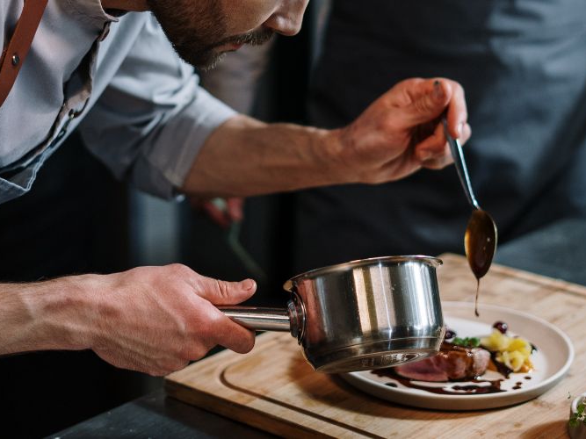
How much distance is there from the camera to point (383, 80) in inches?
94.0

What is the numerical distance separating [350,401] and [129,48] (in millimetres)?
726

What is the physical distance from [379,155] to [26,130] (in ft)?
2.03

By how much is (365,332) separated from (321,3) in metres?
2.31

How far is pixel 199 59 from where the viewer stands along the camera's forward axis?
1.37 metres

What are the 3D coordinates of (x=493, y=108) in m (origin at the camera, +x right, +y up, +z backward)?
(0.53, 0.29, -2.37)

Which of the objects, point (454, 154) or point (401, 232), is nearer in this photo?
point (454, 154)

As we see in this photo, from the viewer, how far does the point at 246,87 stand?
8.64 ft

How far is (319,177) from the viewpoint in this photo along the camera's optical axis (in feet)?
5.70

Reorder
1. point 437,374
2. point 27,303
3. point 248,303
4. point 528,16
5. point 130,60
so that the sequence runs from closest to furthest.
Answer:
point 27,303 → point 437,374 → point 130,60 → point 528,16 → point 248,303

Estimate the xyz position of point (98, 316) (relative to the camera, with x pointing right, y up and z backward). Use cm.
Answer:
(-23, -12, -108)

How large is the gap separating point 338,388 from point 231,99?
1465mm

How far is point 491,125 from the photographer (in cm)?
238

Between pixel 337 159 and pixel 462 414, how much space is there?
612mm

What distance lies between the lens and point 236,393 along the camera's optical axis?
1.29 m

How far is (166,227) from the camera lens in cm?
336

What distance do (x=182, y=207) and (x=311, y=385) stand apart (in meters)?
2.18

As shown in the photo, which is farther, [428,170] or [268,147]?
[428,170]

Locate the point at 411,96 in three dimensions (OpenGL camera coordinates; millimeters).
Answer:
(205, 214, -1553)

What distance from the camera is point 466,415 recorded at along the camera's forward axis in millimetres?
1215

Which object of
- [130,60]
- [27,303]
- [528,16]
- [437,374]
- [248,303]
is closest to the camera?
[27,303]

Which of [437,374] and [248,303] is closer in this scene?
[437,374]

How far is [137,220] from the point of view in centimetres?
322
